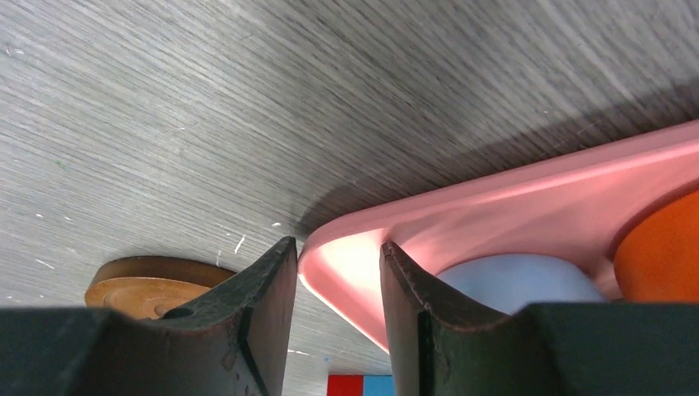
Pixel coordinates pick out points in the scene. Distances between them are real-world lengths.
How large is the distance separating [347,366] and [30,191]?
24.9 centimetres

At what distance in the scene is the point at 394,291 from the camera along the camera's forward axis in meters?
0.101

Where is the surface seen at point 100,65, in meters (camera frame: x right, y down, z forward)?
(-0.067, -0.036, 0.095)

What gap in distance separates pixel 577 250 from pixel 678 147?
6.2 cm

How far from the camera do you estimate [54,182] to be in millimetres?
133

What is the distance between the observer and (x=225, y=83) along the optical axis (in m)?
0.097

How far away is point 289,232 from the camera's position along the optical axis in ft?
0.495

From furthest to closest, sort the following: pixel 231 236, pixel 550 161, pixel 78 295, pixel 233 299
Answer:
pixel 78 295 → pixel 231 236 → pixel 550 161 → pixel 233 299

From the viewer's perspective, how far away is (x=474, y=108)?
3.91 inches

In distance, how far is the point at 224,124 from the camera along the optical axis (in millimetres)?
109

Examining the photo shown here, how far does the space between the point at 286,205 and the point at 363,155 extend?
0.039 metres

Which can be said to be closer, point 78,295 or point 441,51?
point 441,51

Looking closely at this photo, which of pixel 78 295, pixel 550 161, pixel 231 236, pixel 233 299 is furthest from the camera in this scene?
pixel 78 295

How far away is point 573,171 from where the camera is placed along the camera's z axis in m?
0.101

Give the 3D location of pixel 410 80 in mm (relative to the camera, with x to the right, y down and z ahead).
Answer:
(16, -31, 94)

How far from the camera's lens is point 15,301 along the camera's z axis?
8.89 inches

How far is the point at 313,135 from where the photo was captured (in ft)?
0.360

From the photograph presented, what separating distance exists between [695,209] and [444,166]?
0.255ft

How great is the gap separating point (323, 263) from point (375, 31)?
0.099 meters

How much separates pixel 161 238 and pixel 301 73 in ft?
0.360

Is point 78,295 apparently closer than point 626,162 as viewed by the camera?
No

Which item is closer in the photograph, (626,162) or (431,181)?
(626,162)

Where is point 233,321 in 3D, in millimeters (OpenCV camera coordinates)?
(-21, 22, 64)
